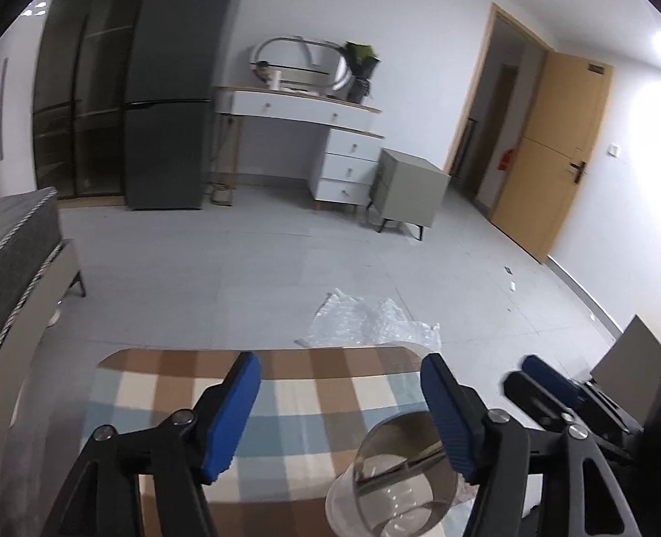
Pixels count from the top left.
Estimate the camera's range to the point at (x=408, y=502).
8.4 inches
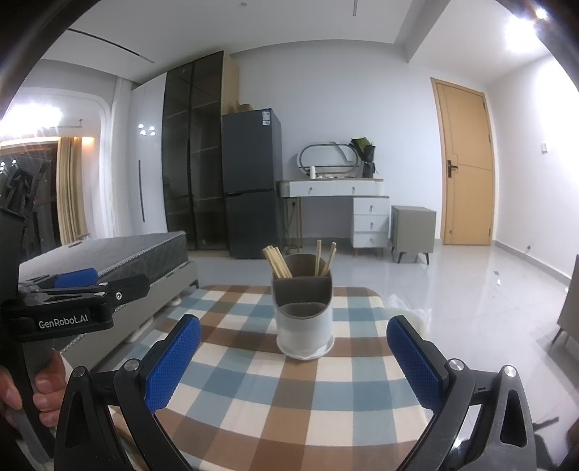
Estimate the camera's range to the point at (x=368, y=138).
81.4 inches
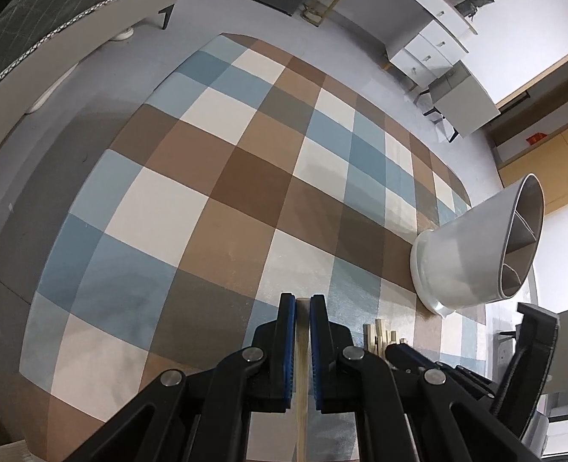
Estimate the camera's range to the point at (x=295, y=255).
8.8 inches
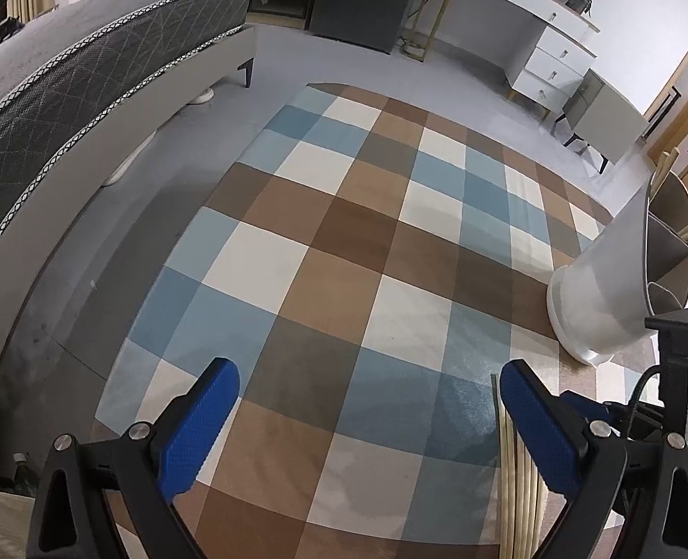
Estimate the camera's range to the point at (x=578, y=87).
47.0 inches
